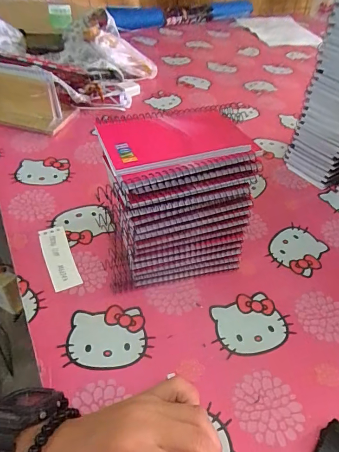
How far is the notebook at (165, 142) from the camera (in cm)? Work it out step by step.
Edges: (102, 151), (244, 133)
Actual size ≈ 13.8 cm
Size in pixels = √((244 − 102)² + (151 − 133)²) = 143 px
Focal length ≈ 360 px
Depth = focal length × actual size / size in pixels = 360 × 13.8 / 143 = 34.7 cm
